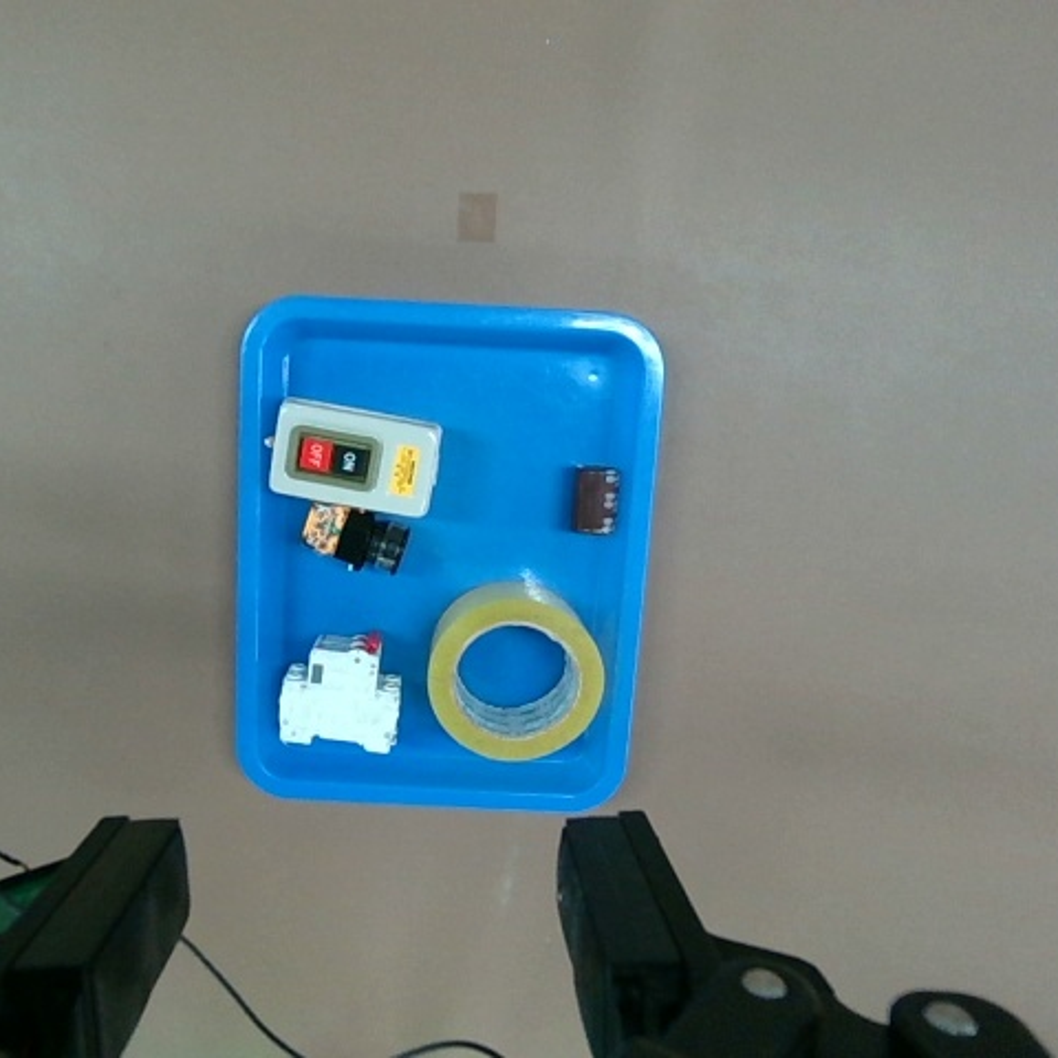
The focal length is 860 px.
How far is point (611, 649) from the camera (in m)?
0.57
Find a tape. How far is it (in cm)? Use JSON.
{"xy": [501, 732], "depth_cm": 56.4}
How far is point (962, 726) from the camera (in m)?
0.60
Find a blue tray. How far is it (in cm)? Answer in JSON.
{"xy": [536, 395], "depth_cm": 56.3}
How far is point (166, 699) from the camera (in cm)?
60.4
